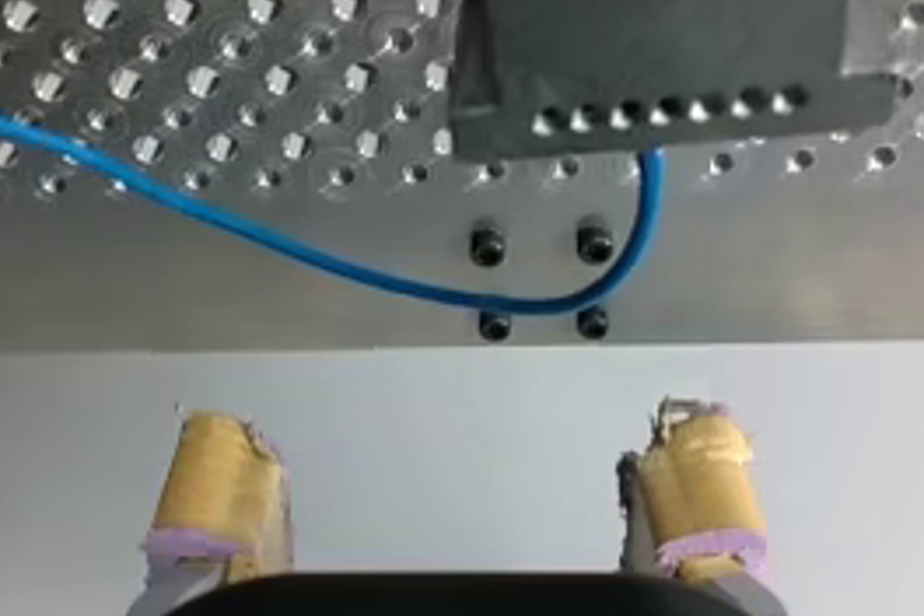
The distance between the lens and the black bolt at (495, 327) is 0.315 m.
